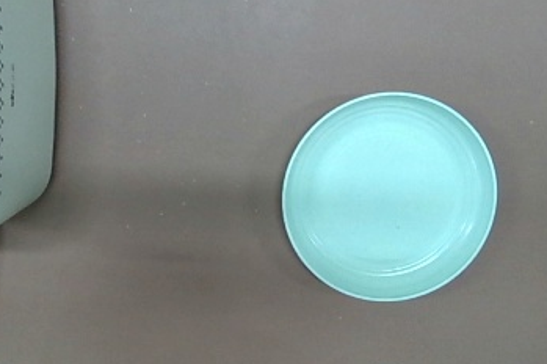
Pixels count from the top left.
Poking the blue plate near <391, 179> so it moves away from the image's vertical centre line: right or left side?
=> Left
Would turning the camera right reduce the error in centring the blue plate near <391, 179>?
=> Yes
